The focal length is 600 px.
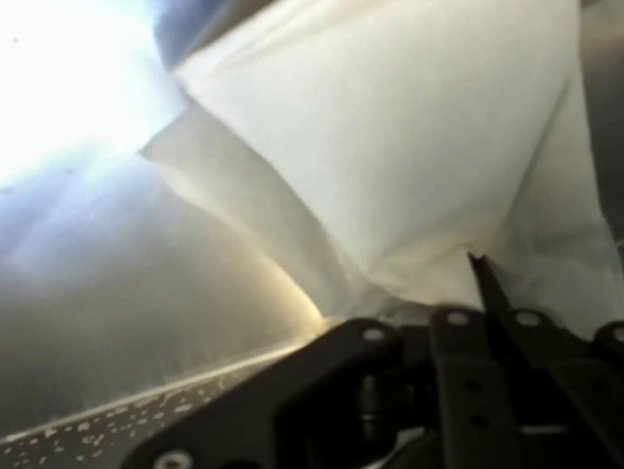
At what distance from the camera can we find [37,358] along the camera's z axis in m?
0.177

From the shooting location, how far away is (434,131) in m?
0.128

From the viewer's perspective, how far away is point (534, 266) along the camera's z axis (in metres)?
0.148

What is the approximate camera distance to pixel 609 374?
0.098 metres

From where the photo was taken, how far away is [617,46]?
12.8 cm

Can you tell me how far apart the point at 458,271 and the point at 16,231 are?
10.6 centimetres

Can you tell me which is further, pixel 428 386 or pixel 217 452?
pixel 428 386

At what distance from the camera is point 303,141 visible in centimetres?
13.0

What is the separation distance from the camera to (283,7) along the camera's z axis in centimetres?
11.2

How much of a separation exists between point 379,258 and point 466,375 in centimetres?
5.2

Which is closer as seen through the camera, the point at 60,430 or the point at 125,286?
the point at 125,286

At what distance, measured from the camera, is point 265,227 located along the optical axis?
148mm

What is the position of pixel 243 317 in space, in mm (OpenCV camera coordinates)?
(-20, 24, 175)

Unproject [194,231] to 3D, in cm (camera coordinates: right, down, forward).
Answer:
(-2.9, -0.1, 15.0)

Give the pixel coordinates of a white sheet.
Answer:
(408,116)

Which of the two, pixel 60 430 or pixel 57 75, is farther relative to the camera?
pixel 60 430

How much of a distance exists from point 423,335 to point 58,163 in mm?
87
